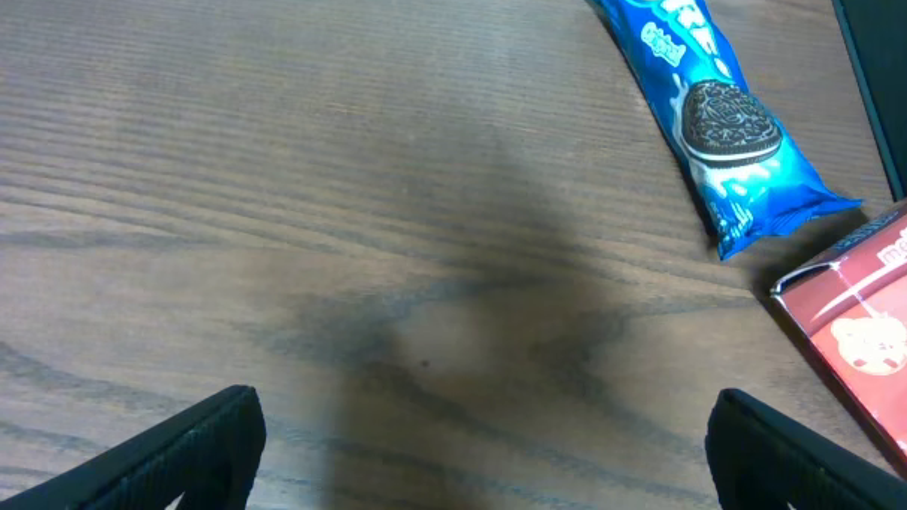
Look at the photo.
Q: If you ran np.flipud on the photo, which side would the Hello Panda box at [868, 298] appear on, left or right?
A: right
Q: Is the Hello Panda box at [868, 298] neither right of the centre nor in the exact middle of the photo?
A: no
